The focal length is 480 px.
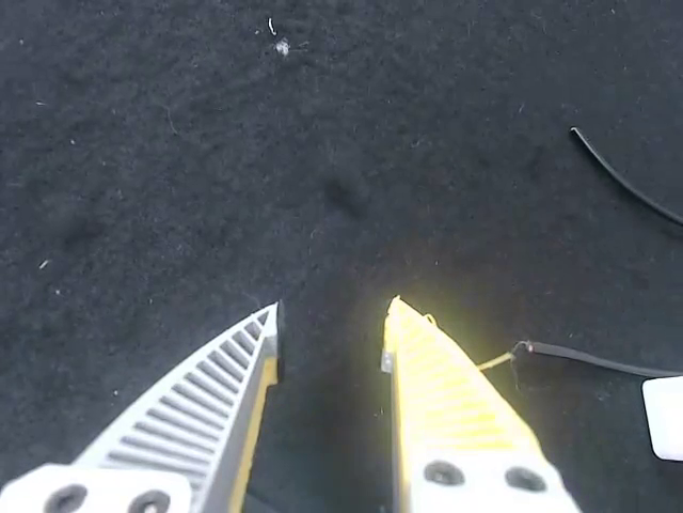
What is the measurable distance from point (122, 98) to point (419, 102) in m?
0.123

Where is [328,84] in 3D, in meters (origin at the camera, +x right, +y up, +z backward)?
(0.000, 0.070, -0.207)

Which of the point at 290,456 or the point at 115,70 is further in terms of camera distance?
the point at 115,70

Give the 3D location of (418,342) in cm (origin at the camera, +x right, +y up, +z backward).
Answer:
(2.1, -2.2, -11.6)

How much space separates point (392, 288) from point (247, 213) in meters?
0.061

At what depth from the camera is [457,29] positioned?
0.235 meters

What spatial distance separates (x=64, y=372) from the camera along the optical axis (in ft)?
0.490

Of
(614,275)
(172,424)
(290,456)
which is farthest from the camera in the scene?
(614,275)

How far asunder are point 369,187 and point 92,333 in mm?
112

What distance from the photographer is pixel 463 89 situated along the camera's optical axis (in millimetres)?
223

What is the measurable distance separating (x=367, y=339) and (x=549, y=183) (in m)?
0.111

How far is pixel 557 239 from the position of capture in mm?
205

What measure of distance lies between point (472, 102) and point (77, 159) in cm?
16.5

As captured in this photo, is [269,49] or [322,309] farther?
[269,49]

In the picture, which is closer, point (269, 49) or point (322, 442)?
point (322, 442)

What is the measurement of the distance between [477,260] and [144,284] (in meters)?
0.125

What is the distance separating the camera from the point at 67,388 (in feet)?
0.485

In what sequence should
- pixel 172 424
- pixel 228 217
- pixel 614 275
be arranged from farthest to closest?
pixel 614 275, pixel 228 217, pixel 172 424

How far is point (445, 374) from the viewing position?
10.3 cm

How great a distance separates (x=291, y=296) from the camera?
17.2 cm

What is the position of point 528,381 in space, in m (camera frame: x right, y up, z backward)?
(0.074, -0.049, -0.180)

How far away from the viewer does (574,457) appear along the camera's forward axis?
174mm

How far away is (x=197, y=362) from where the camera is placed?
0.102 meters
